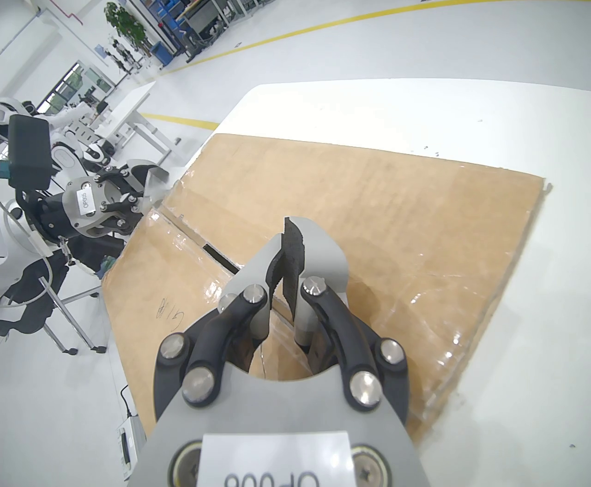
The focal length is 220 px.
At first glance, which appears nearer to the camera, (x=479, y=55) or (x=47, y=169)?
(x=47, y=169)

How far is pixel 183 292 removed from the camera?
17.6 cm

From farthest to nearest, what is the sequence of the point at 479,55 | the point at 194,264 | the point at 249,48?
the point at 249,48
the point at 479,55
the point at 194,264

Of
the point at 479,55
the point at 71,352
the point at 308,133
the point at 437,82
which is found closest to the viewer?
the point at 437,82

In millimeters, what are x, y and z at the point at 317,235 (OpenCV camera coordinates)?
(14, 0, 102)

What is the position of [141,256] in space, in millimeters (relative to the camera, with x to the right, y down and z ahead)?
(-149, 21, 228)

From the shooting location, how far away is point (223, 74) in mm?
2830

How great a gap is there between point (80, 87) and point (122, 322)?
7683 mm

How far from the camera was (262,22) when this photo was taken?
308.2 cm

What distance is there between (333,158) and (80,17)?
8179 mm

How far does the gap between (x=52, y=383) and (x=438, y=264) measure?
8.994ft

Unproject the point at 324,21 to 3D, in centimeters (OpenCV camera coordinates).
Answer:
(38.5, -214.3, 206.7)

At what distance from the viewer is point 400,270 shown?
0.113m

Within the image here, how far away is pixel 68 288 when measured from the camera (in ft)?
7.056

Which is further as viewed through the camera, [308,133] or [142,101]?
[142,101]

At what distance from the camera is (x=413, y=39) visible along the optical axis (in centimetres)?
131.2

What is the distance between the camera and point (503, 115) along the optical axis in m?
0.267

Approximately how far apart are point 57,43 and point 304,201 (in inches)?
322.25

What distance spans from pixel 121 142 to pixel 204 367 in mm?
4897

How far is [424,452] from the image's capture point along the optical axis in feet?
0.579

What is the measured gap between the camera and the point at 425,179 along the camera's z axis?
0.388 ft

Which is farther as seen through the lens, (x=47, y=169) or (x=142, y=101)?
(x=142, y=101)

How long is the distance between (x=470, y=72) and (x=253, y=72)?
210.5 centimetres
